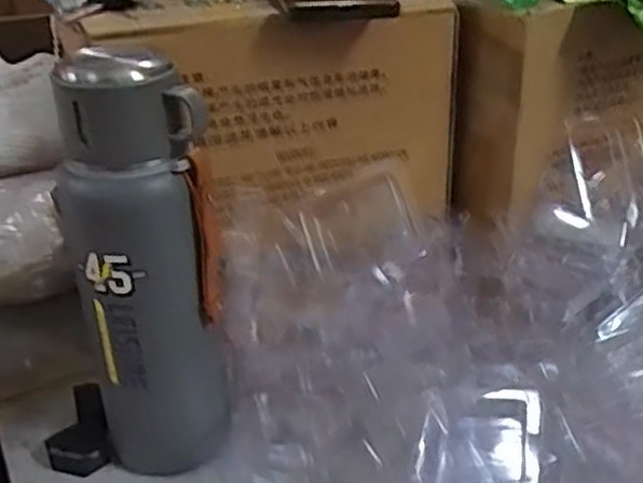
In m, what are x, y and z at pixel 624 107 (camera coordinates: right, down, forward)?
(0.269, -0.119, 0.644)

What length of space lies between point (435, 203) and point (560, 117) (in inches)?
5.11

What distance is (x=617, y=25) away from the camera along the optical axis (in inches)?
23.83

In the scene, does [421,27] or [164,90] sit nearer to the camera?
[164,90]

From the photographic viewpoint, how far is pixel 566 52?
1.917 feet

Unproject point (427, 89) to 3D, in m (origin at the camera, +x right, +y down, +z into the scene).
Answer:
(0.088, -0.126, 0.614)

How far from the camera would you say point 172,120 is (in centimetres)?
41.5

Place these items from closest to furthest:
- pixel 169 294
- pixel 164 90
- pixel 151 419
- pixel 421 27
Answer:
pixel 164 90 < pixel 169 294 < pixel 151 419 < pixel 421 27

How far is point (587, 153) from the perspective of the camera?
0.644 metres

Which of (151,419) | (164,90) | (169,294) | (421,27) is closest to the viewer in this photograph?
(164,90)

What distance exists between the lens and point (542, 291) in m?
0.568

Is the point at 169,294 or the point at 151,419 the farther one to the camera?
the point at 151,419

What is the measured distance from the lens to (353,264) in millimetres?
562

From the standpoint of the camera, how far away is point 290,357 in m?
0.548

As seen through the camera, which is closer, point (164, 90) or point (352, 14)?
point (164, 90)

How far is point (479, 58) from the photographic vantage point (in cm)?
59.4

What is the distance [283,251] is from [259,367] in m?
0.086

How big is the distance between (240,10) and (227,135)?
0.093 m

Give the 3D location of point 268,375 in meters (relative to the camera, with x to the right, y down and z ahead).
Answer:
(-0.038, 0.097, 0.545)

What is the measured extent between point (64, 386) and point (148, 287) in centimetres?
21.1

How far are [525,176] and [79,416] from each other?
39.5cm

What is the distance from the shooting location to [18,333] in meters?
0.712

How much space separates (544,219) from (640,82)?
0.593ft
